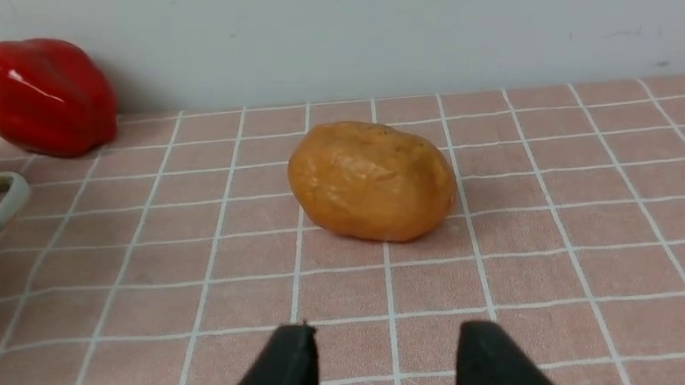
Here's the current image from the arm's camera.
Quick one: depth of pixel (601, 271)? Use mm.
393 mm

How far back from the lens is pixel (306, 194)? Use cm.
42.3 cm

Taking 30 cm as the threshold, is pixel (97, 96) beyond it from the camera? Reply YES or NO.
YES

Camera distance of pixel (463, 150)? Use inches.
20.0 in

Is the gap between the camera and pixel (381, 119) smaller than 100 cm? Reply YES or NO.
YES

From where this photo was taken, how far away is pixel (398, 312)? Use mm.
380 mm

